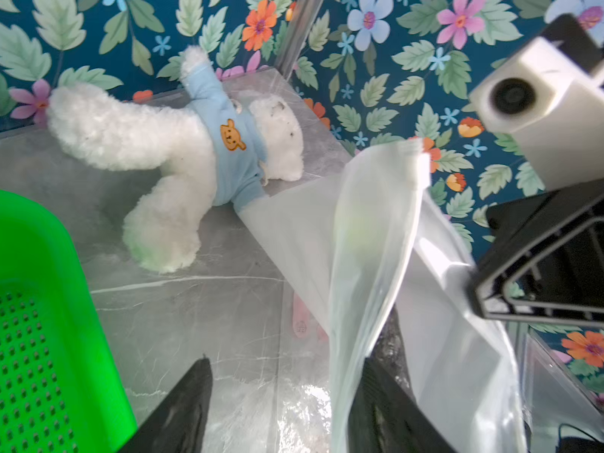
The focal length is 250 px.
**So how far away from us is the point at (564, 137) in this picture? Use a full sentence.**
The estimated depth of the point at (564, 137) from the camera is 0.13 metres.

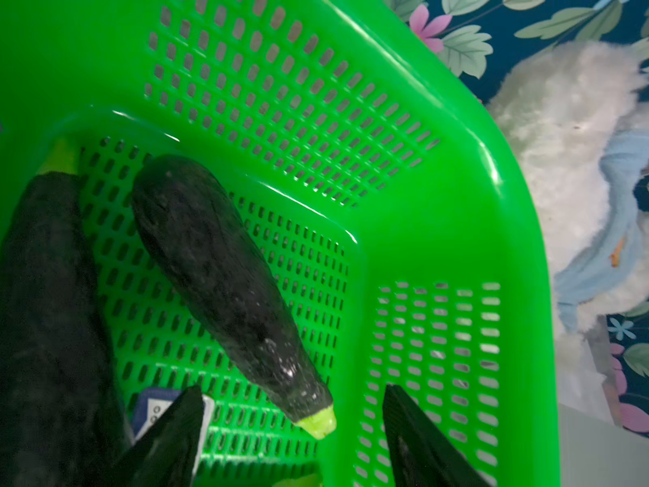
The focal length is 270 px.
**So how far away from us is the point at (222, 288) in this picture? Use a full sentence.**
The estimated depth of the point at (222, 288) from the camera is 0.11 metres.

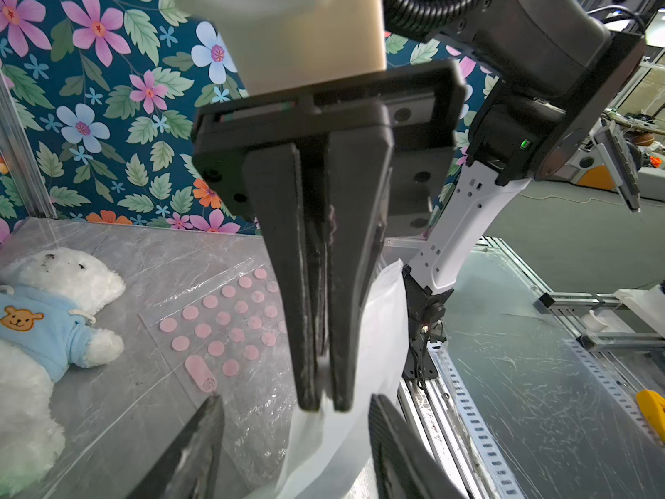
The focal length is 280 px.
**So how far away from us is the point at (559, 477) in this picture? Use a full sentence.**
The estimated depth of the point at (559, 477) from the camera is 0.47 metres.

